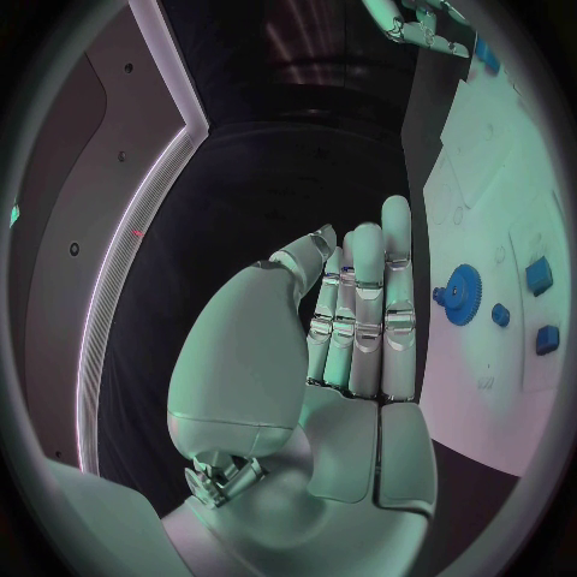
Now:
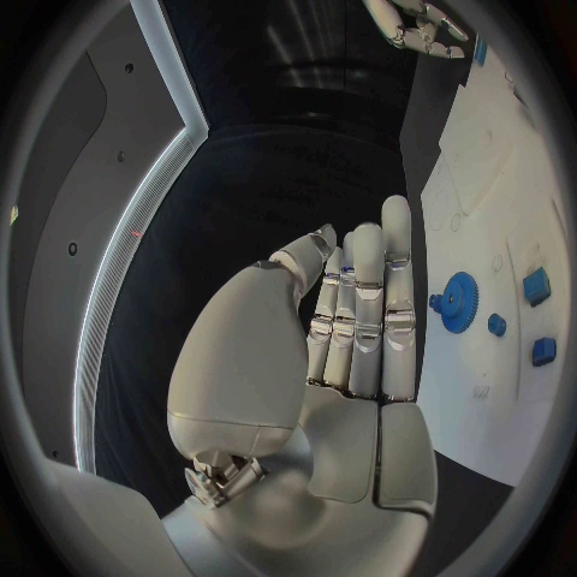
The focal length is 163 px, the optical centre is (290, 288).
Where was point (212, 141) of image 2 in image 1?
[212, 139]
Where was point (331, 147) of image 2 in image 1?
[332, 143]
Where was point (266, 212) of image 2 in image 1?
[267, 209]
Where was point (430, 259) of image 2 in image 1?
[433, 253]
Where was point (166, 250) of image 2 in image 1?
[167, 249]
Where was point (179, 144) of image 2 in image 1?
[179, 144]
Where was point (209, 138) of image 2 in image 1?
[210, 137]
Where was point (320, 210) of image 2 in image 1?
[321, 207]
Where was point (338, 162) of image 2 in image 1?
[339, 159]
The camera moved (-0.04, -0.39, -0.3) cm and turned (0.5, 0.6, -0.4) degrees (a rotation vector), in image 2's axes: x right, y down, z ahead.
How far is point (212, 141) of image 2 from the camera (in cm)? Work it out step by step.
In image 1: (212, 139)
Lens distortion: too large to triangulate
Depth by eye ≈ 120.1 cm
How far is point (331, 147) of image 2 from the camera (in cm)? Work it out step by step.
In image 1: (332, 143)
Lens distortion: too large to triangulate
Depth by eye ≈ 81.9 cm
